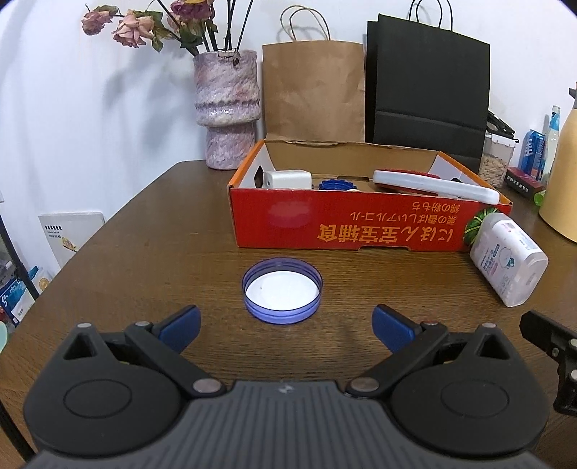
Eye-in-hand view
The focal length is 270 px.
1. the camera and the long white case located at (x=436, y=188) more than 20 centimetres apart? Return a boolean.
true
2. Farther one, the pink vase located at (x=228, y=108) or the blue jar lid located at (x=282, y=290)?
the pink vase
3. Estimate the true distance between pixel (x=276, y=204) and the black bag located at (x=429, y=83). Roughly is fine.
about 40 centimetres
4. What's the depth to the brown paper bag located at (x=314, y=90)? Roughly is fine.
about 46 centimetres
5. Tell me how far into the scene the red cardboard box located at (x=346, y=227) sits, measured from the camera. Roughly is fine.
about 26 centimetres
